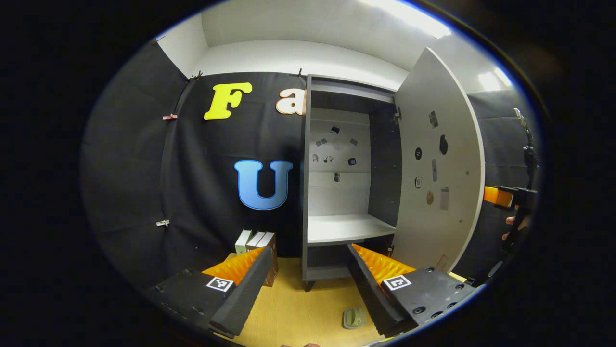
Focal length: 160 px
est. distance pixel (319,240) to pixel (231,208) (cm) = 58.5
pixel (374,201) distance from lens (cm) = 72.2
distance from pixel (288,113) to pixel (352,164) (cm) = 52.4
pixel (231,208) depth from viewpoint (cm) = 79.8
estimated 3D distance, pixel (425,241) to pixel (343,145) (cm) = 63.4
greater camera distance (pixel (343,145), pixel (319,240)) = pixel (343,145)
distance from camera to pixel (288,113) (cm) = 88.2
